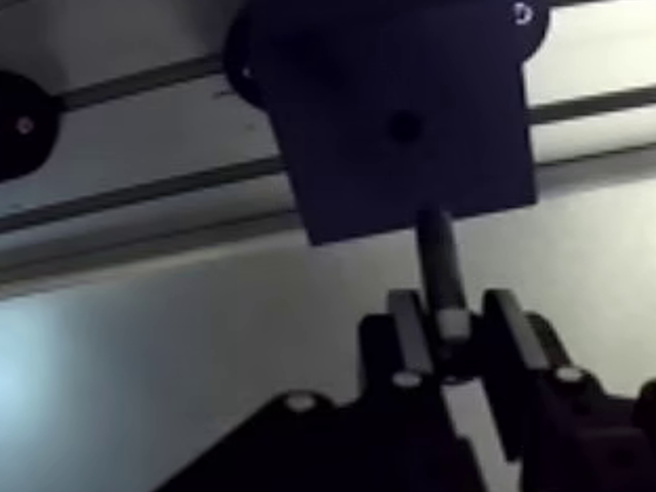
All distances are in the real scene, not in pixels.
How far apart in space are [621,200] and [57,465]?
34.6 cm

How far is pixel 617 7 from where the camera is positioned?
279mm

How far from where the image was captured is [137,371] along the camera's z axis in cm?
39.5

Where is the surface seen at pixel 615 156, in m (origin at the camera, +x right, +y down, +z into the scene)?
(0.120, -0.037, 0.321)

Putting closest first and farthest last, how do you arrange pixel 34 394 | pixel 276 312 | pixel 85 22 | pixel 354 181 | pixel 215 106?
pixel 354 181 → pixel 85 22 → pixel 215 106 → pixel 276 312 → pixel 34 394

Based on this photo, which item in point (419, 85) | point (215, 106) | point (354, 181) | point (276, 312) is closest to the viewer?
point (419, 85)

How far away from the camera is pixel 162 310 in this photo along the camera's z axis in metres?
0.368

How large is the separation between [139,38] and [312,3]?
0.089 meters

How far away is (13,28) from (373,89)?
14.9 centimetres

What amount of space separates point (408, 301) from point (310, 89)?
81 millimetres

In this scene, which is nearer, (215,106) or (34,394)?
(215,106)

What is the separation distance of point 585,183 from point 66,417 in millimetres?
294

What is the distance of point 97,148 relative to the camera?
1.045 ft

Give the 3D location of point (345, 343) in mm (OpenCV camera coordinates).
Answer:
(9, 47, 386)

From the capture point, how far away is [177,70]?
0.303m

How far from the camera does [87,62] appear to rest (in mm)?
292

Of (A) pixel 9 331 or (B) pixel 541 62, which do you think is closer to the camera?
(B) pixel 541 62

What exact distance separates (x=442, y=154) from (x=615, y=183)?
11.9cm

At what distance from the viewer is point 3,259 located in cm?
35.7

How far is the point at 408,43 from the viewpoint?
0.215 metres

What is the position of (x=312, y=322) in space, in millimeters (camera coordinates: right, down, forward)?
(-7, 36, 375)

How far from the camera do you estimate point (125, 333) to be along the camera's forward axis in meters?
0.377
